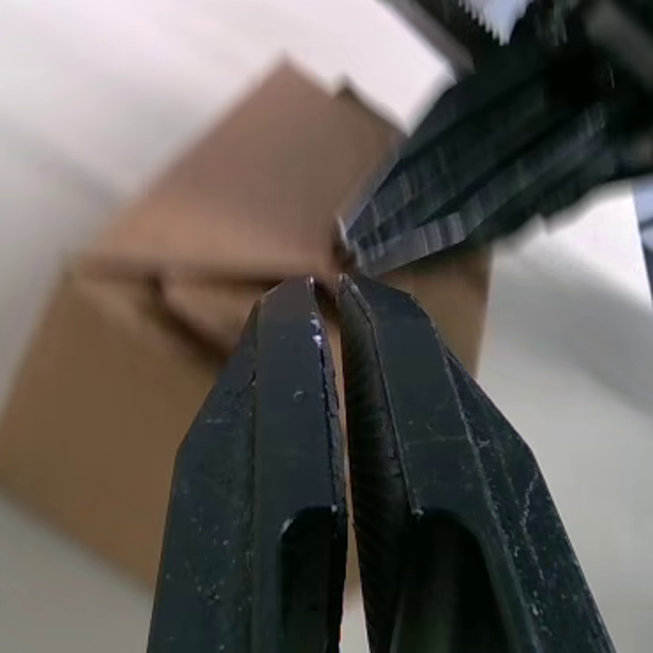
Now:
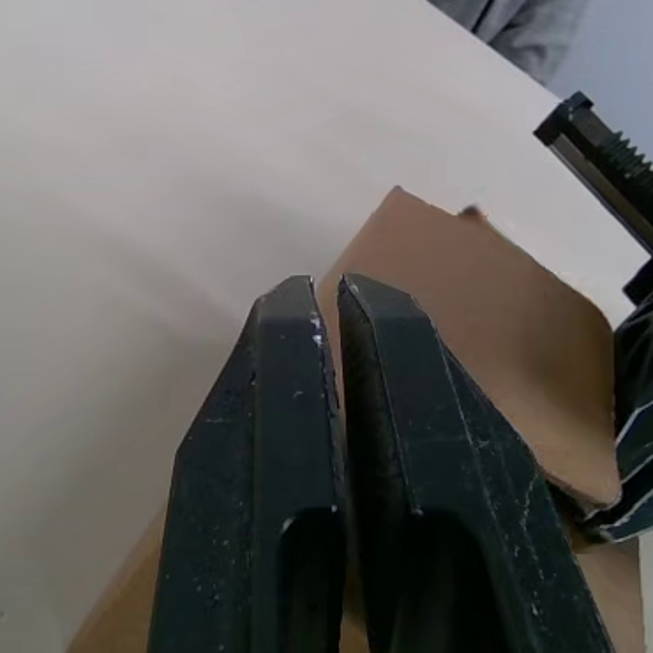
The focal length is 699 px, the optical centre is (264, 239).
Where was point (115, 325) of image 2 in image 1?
[3, 212]
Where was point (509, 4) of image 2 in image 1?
out of view
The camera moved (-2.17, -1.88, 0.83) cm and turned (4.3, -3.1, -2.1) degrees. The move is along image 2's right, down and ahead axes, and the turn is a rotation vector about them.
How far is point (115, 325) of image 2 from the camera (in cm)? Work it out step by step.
Match in image 1: (3, 212)
Lens distortion: small
With the camera's turn undone = (3, 212) rotated by (-4.3, 3.1, 2.1) degrees = (46, 256)
Parallax in x = 46 − 115 = -69 px
Pixels from centre = 46 − 264 = -218 px
Depth = (focal length × move right − pixels from centre × move ahead) / parallax = (699 × (-2.17) − (-218) × 0.83) / (-69) = (-1516.83 − (-180.94)) / (-69) = -1335.89 / (-69) = 19.4 cm
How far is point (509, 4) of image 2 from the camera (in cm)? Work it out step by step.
Match in image 1: out of view, so can't triangulate
Depth ≈ 89.6 cm
